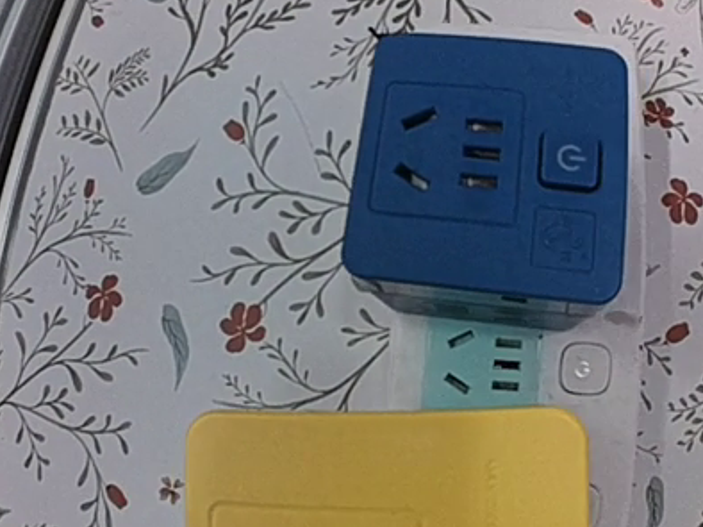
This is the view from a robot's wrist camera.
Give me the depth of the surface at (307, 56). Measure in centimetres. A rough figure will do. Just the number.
24
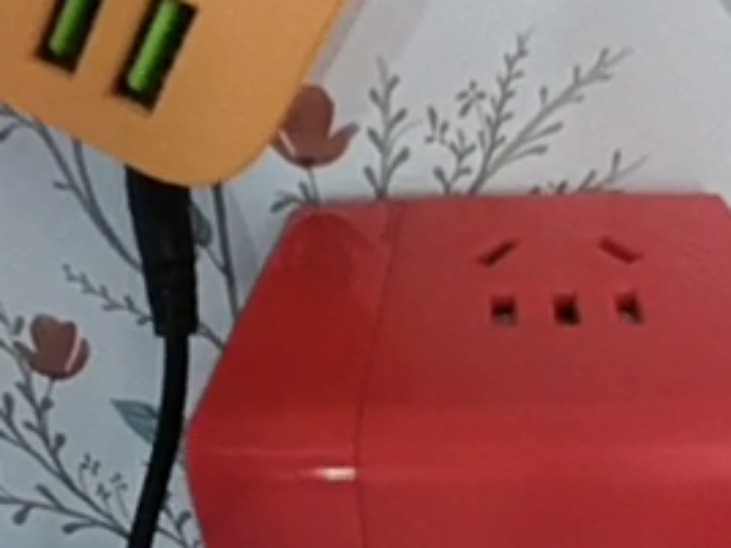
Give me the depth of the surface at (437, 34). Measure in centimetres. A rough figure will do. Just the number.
12
